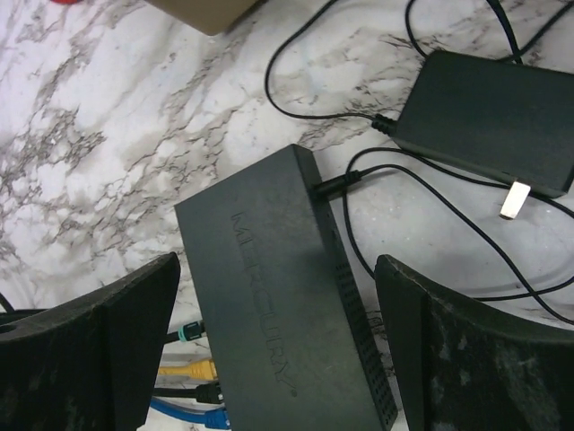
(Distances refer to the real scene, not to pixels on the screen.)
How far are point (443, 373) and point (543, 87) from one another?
0.393 feet

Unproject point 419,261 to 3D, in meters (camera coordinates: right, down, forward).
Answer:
(0.069, 0.023, 0.187)

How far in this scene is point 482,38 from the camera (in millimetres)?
172

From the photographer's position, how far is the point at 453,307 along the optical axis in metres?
0.09

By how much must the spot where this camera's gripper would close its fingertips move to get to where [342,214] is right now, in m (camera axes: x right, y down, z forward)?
(0.037, -0.022, 0.059)

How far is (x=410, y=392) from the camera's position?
0.11 m

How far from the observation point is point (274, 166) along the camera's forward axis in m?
0.20

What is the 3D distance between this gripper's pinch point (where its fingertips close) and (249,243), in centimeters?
6.4

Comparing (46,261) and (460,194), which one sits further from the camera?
(46,261)

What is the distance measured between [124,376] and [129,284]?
0.03m

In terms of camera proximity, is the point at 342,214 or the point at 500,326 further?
the point at 342,214

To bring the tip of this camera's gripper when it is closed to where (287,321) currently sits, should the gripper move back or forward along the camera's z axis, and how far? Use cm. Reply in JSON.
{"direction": "forward", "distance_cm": 4.9}

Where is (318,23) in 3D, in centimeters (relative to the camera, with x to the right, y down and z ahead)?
(1.8, -12.0, 21.6)

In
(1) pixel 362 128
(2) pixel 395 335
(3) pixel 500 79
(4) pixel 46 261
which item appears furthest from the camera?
(4) pixel 46 261

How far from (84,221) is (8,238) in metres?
0.16

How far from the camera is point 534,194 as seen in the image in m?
0.16

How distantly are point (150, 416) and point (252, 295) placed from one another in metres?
0.17

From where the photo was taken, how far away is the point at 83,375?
0.08m

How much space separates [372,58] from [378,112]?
0.03m

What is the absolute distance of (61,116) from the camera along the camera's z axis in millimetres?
360

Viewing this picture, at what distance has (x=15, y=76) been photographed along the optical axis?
16.06 inches

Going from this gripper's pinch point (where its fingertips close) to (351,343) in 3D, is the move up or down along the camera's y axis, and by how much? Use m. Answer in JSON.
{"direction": "down", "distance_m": 0.045}

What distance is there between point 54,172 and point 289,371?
328mm

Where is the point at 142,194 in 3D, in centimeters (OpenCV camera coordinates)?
(-12.5, -2.0, 29.6)

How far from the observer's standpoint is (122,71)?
31.1 cm

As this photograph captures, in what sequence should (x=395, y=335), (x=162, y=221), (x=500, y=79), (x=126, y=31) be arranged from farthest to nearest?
(x=126, y=31), (x=162, y=221), (x=500, y=79), (x=395, y=335)

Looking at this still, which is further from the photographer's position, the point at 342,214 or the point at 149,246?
the point at 149,246
